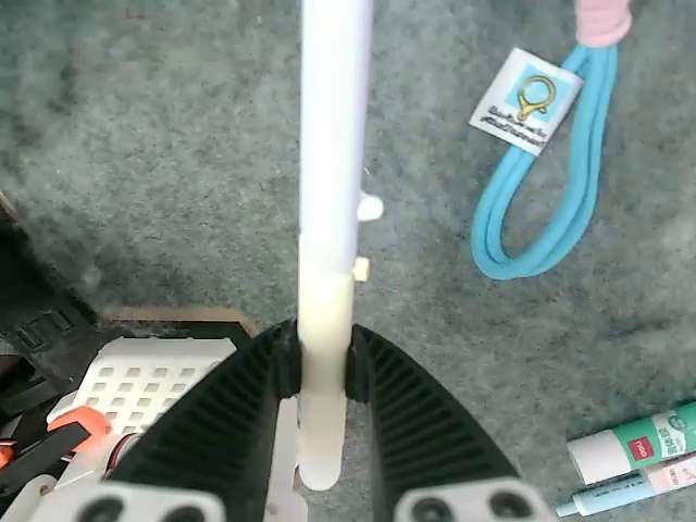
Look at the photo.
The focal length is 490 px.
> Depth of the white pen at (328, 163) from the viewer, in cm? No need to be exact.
10 centimeters
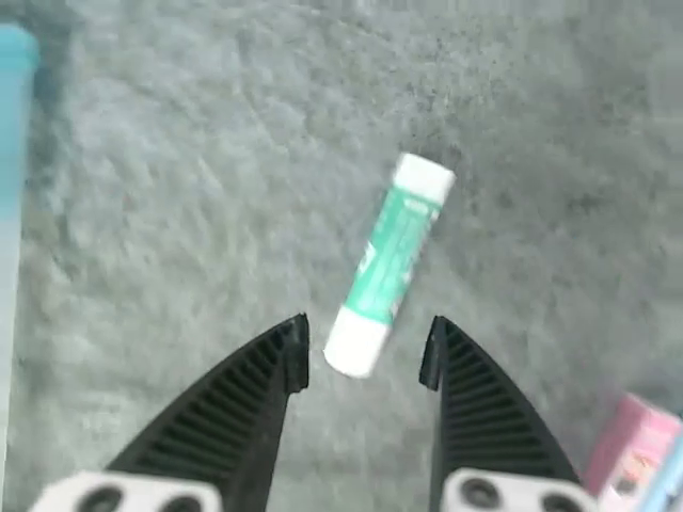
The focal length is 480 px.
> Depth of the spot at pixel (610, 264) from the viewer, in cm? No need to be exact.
19 centimeters
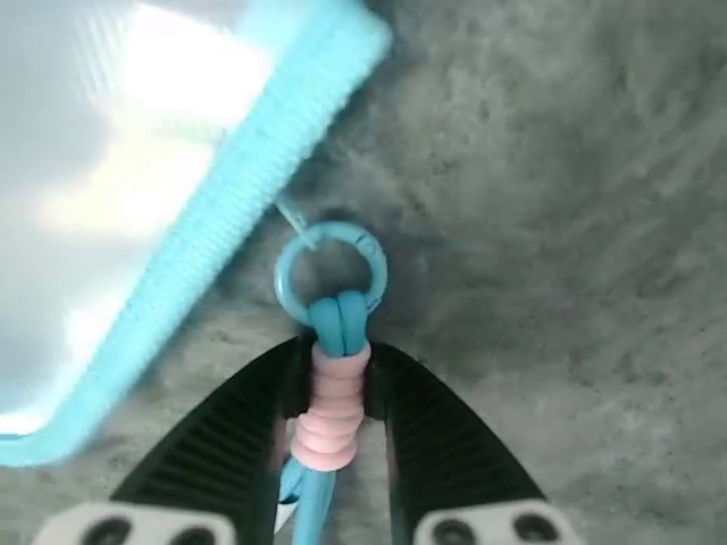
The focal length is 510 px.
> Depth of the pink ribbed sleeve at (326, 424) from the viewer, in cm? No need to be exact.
12 centimeters
